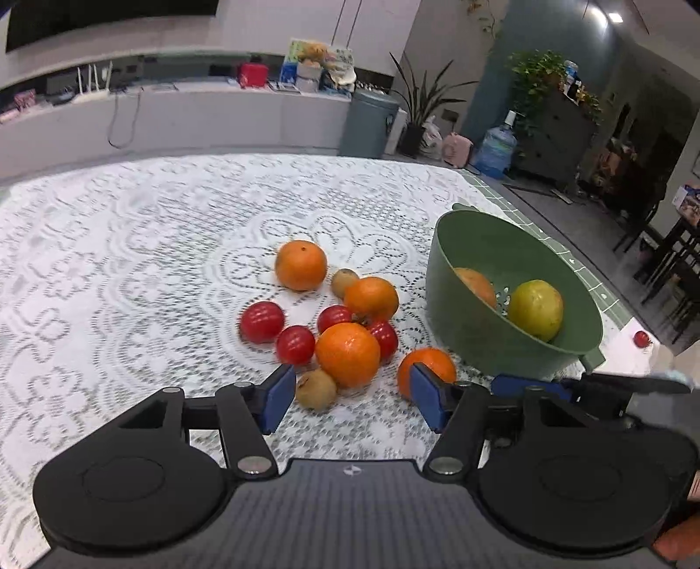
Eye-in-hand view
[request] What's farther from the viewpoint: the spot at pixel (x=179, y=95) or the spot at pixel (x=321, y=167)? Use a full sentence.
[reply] Of the spot at pixel (x=179, y=95) and the spot at pixel (x=321, y=167), the one sitting further away is the spot at pixel (x=179, y=95).
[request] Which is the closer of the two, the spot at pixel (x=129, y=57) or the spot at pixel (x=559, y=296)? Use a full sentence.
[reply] Looking at the spot at pixel (x=129, y=57) and the spot at pixel (x=559, y=296), what sits nearer the lens is the spot at pixel (x=559, y=296).
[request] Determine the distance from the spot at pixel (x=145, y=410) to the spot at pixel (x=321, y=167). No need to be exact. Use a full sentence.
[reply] The spot at pixel (x=145, y=410) and the spot at pixel (x=321, y=167) sit about 505 millimeters from each other.
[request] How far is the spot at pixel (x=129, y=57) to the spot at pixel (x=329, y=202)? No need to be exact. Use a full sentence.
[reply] distance from the spot at pixel (x=129, y=57) to the spot at pixel (x=329, y=202) is roughly 1687 millimeters
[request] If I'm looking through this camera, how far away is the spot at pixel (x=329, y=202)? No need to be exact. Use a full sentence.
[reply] From the viewpoint of this photo, the spot at pixel (x=329, y=202) is 439 millimeters away.
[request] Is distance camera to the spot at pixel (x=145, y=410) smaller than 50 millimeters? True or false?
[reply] false
